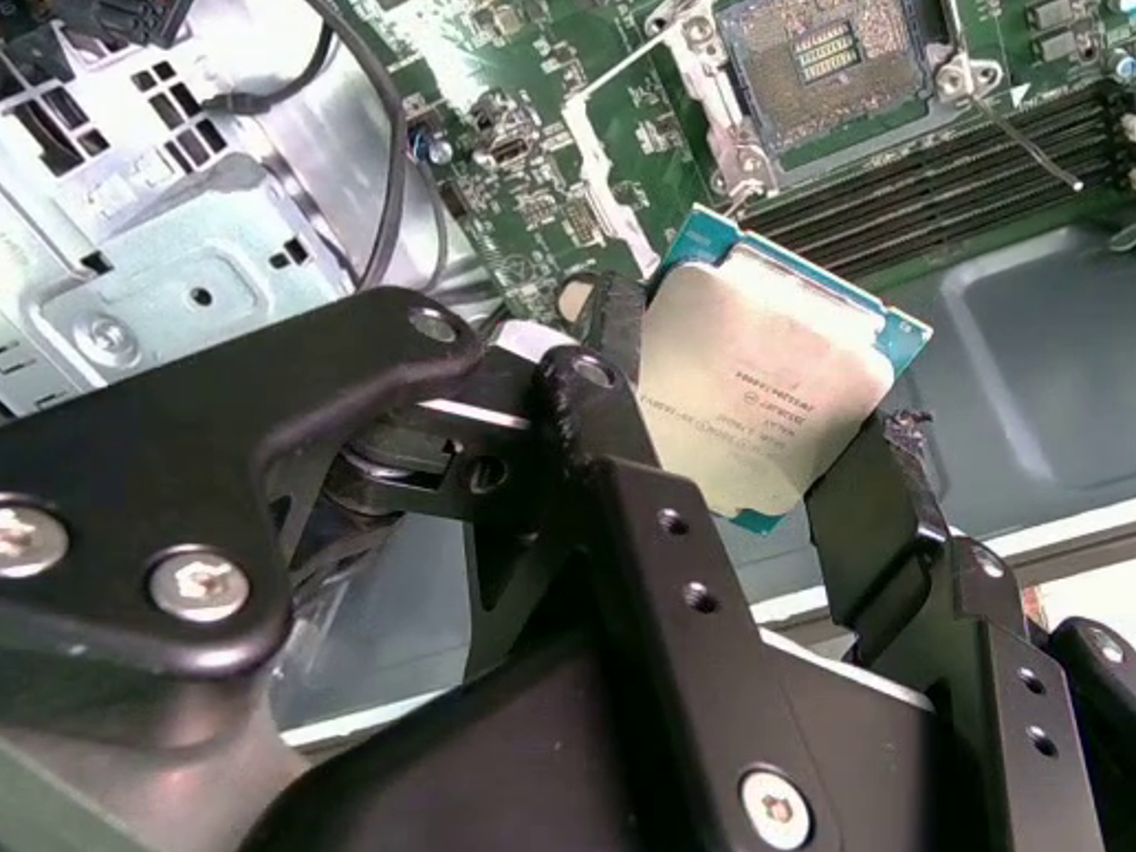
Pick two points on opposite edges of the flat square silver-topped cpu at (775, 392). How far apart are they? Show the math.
Physical size ≈ 4.2 cm
Opposite edges: (643, 315), (852, 437)
Size in the image = √((852 - 643)² + (437 - 315)²) = 242 px
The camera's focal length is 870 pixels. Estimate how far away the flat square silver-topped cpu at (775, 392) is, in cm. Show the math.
Depth = focal length · physical size / size in the image = 870 · 4.2 / 242 = 15.1 cm
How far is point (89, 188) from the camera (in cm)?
24.6
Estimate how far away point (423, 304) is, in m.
0.106
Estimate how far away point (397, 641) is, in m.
0.283
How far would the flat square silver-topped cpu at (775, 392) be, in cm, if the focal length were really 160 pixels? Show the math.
Depth = focal length · physical size / size in the image = 160 · 4.2 / 242 = 2.8 cm
